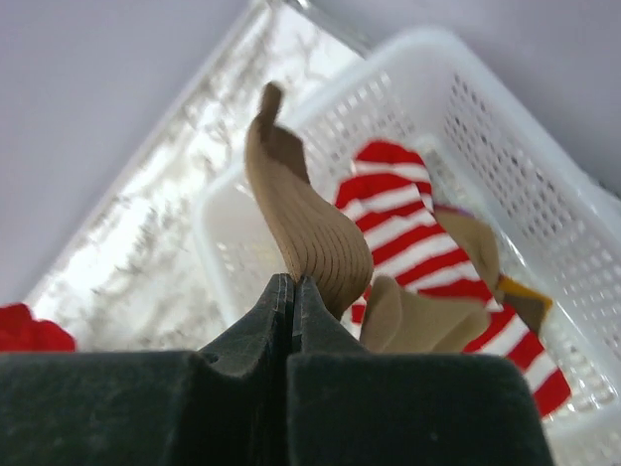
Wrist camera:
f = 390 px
How far away does the point at (473, 211) sit from the point where this was shot, in mm?

roughly 345 millimeters

What's the length of the vector from the point at (165, 123) to the point at (464, 151), in mm?

roughly 403 millimeters

Camera distance of the point at (508, 280), in mm?

roughly 312 millimeters

Is the point at (464, 151) more than 700 millimeters from where the picture was taken? Answer yes or no.

no

What's the camera's distance to the point at (506, 192), in mm?

roughly 306 millimeters

What depth would a depth sensor at the camera report for the point at (442, 157), in mm?

roughly 366 millimeters

